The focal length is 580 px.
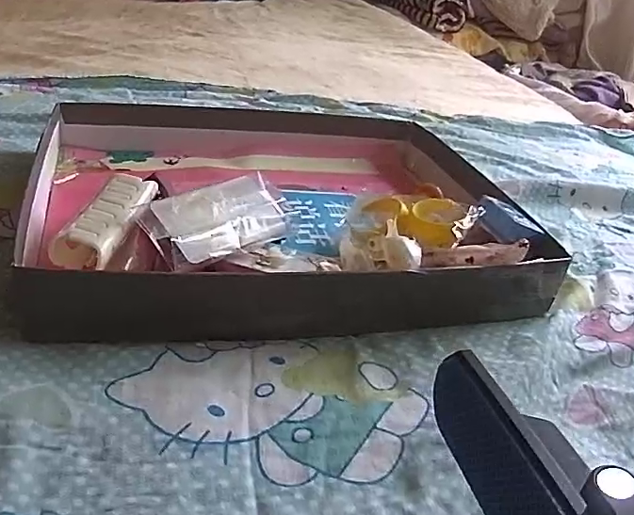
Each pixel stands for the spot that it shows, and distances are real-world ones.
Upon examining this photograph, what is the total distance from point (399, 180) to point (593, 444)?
0.916ft

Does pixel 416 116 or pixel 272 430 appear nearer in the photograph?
pixel 272 430

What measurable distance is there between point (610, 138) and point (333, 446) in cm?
71.2

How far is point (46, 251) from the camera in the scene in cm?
29.5

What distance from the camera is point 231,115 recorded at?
44.7 centimetres

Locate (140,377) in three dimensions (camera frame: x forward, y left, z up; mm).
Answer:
(232, 72, -51)

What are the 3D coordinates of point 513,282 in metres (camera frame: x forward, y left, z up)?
(0.312, -0.110, -0.016)

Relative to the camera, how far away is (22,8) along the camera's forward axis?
902 millimetres

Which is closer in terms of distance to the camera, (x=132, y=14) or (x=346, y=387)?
(x=346, y=387)

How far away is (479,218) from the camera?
360mm

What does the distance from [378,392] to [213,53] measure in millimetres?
608

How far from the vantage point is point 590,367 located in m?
0.30

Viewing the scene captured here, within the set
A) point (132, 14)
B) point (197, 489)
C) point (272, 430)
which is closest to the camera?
point (197, 489)

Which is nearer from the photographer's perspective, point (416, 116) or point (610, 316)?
point (610, 316)

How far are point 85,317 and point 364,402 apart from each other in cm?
12.7

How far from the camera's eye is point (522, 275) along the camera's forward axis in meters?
0.31

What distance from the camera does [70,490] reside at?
178mm

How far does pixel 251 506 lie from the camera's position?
0.20 m

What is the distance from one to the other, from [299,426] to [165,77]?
1.609 feet

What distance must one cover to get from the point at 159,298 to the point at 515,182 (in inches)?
13.89

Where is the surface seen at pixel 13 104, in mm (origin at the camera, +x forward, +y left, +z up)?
(465, 274, 138)

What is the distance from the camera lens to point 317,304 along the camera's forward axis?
272 mm

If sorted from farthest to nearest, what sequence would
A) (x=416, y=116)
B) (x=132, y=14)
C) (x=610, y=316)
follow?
(x=132, y=14)
(x=416, y=116)
(x=610, y=316)
